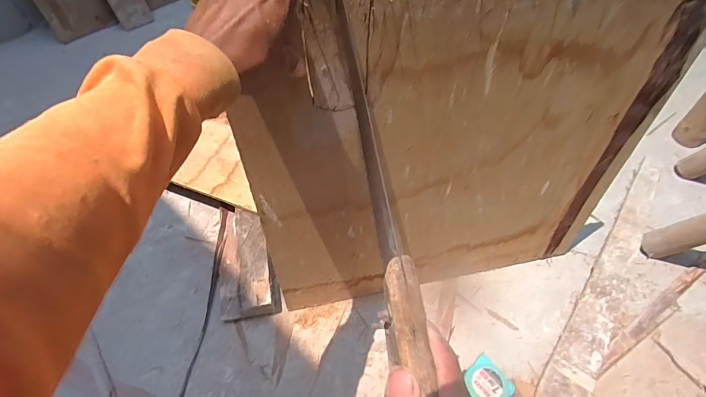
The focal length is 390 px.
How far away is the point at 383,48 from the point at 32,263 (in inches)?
13.10

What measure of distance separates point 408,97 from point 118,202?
32.3cm

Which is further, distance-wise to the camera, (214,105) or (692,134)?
(692,134)

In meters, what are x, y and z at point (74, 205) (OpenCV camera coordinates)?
(-0.131, 0.004, 0.187)

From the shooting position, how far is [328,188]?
0.521 metres

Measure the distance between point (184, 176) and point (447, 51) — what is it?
0.629 metres

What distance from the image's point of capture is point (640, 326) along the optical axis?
725 millimetres

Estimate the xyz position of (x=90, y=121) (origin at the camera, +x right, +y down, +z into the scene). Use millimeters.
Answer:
(-135, -39, 205)

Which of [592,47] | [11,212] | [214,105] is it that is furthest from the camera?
[592,47]

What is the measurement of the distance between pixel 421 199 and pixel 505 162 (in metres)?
0.136

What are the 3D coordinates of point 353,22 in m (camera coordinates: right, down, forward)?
(0.001, -0.165, 0.368)

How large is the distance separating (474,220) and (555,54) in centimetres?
29.1

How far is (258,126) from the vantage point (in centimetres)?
42.4

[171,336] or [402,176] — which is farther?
[171,336]

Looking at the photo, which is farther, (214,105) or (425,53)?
(425,53)

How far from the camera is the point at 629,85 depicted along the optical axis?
0.515 metres

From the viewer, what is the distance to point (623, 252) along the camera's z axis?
2.615 feet

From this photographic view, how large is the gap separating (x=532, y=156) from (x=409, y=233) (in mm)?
222

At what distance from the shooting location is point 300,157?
0.471 m

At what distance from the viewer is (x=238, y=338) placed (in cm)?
69.7

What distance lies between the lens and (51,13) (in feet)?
3.668

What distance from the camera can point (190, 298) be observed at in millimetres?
743

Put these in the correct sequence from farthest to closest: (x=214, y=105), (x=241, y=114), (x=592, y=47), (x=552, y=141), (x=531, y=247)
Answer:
(x=531, y=247) → (x=552, y=141) → (x=592, y=47) → (x=241, y=114) → (x=214, y=105)
